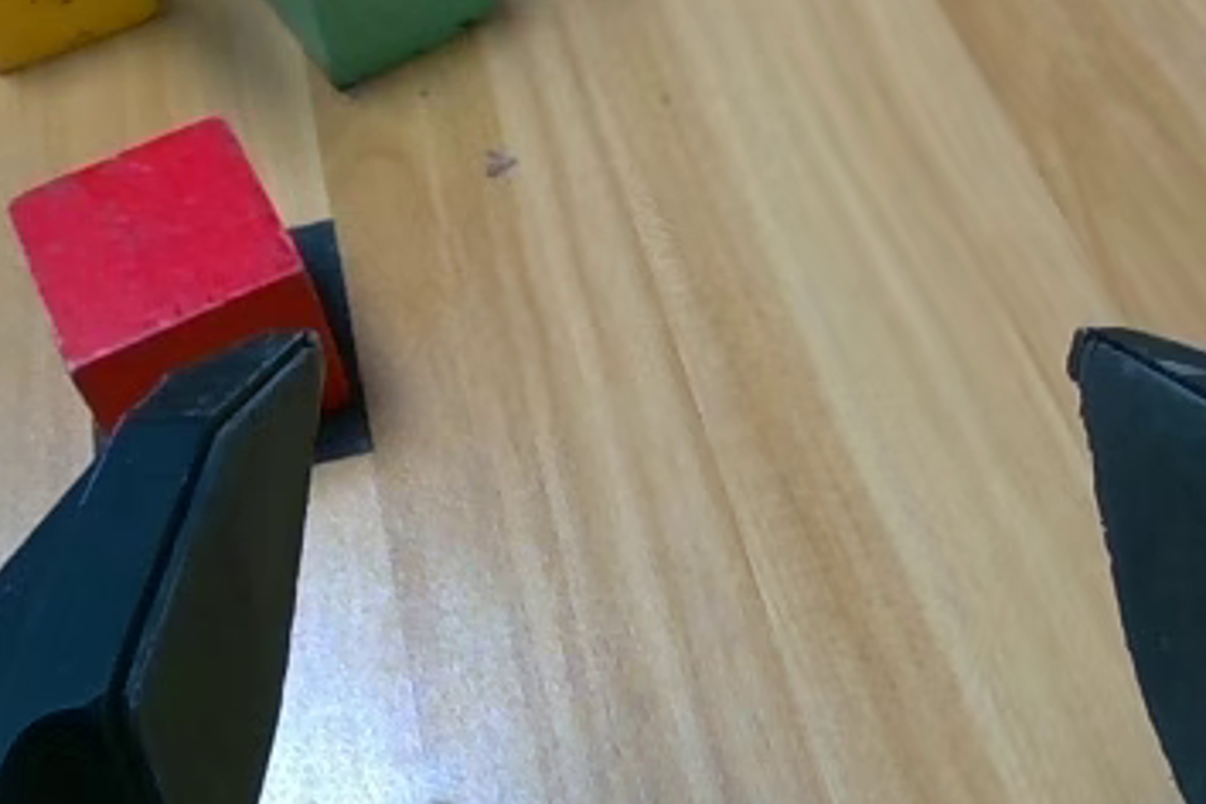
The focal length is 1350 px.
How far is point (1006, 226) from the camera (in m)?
0.260
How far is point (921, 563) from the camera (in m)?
0.219
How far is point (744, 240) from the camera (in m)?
0.260
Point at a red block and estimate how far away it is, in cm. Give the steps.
Pixel: (161, 257)
Edge pixels: (58, 343), (297, 253)
Size in the image = sqrt((297 - 58)**2 + (343 - 253)**2) = 255 px
Real size ~ 3.9 cm
Depth = focal length * real size / size in the image = 1350 * 3.9 / 255 = 20.6 cm
